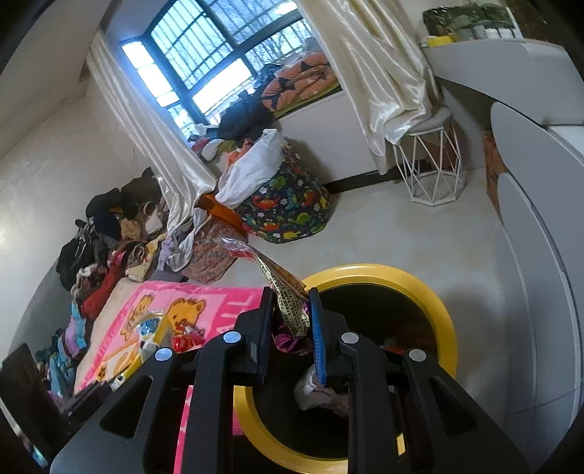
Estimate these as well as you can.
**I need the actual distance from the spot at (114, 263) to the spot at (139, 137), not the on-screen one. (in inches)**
42.1 inches

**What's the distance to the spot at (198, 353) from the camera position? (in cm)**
7.1 centimeters

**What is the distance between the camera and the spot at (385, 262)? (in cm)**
92.2 centimeters

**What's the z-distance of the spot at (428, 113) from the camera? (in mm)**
694 millimeters

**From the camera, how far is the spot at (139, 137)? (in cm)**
141.1 centimeters

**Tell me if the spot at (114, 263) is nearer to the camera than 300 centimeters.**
yes

